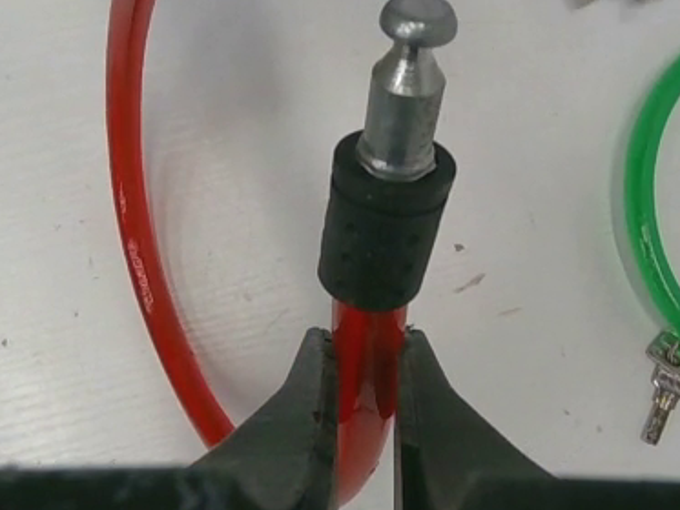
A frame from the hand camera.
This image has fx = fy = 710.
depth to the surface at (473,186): 31 centimeters
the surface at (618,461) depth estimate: 30 centimeters
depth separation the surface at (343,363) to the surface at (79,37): 18 centimeters
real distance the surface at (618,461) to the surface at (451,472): 26 centimeters
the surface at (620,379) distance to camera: 31 centimeters
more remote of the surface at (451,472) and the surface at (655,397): the surface at (655,397)
